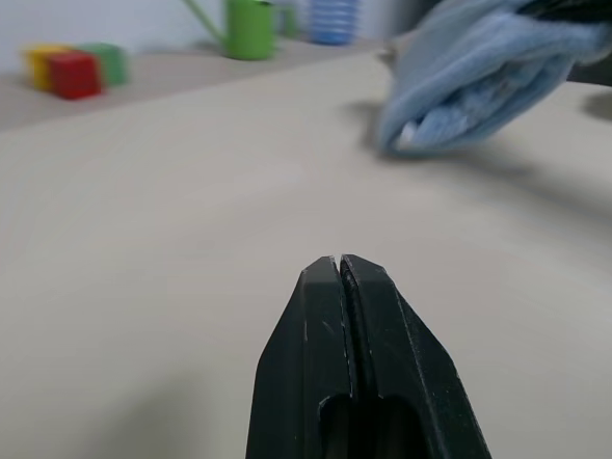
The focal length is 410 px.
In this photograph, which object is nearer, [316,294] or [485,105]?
[316,294]

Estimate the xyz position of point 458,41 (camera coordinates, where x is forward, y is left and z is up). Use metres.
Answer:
(0.278, -0.103, 0.128)

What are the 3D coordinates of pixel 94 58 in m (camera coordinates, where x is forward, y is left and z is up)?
(0.421, 0.221, 0.178)

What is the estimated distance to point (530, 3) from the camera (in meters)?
0.26

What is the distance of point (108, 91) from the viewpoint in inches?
17.75

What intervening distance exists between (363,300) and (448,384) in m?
0.02

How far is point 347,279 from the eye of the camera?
81 millimetres

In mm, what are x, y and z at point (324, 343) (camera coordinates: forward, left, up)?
(65, -3, -18)

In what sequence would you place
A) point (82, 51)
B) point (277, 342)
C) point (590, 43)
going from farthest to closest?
point (82, 51) → point (590, 43) → point (277, 342)

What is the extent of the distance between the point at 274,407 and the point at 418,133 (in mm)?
278

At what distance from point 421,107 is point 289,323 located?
0.26 m

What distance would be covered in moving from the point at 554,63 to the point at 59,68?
43.5cm

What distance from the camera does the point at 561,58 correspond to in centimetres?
27.1

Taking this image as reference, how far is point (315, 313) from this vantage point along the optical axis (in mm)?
71

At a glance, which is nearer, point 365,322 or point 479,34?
point 365,322

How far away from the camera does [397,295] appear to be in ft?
0.24

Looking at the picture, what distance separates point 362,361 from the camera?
63 millimetres

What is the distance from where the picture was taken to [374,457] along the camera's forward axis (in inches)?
2.46

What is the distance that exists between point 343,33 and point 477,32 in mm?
497

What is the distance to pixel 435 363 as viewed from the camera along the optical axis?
6.4 centimetres

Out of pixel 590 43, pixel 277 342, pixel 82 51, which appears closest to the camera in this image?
pixel 277 342

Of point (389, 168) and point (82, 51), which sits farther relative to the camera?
point (82, 51)
